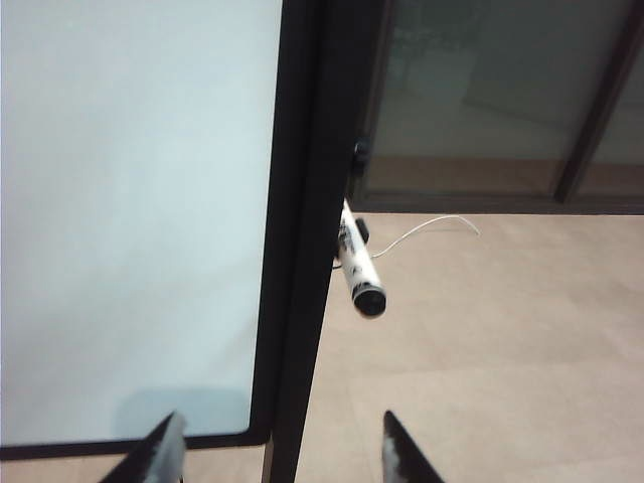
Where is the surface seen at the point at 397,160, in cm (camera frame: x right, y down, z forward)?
(30.3, -34.4, 197.6)

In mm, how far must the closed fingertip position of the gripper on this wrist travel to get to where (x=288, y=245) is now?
150

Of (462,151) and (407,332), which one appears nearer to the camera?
(407,332)

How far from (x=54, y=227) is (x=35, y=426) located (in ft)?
0.50

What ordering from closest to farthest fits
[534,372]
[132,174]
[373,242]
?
[132,174], [534,372], [373,242]

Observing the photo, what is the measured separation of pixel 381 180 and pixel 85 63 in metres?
1.87

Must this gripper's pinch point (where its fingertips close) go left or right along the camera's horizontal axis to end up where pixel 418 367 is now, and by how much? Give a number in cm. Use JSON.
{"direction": "right", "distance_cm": 27.7}

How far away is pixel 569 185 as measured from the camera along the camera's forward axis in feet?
7.16

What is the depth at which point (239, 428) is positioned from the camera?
0.33 metres

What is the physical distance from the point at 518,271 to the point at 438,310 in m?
0.50

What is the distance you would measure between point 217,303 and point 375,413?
1037mm

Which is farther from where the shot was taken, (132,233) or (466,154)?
(466,154)

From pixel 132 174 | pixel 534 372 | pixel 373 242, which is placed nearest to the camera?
pixel 132 174

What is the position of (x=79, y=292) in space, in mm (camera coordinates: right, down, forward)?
(-131, 28, 244)

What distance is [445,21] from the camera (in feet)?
5.50

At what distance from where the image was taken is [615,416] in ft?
4.26

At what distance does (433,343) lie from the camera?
1.46 meters

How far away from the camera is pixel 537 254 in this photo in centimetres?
200.9

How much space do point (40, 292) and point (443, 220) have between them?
2.03 m

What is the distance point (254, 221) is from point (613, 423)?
1426 mm

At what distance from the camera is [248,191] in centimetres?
22.9

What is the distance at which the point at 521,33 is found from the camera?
5.726ft

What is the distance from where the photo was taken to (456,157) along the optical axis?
2017mm

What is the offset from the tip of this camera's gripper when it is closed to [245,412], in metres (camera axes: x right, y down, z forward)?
(-0.049, 0.083, 0.226)

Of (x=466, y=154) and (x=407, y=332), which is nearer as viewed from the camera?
(x=407, y=332)

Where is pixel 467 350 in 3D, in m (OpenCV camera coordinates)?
(0.442, 0.350, 1.453)

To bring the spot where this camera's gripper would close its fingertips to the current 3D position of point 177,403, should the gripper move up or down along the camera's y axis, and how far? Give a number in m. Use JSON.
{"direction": "down", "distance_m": 0.070}
